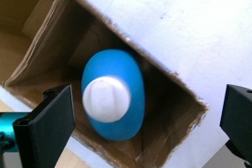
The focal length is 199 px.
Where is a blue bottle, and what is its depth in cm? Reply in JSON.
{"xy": [114, 101], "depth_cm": 13.3}
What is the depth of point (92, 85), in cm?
13.0
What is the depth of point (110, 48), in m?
0.315
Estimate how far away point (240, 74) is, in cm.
32.1
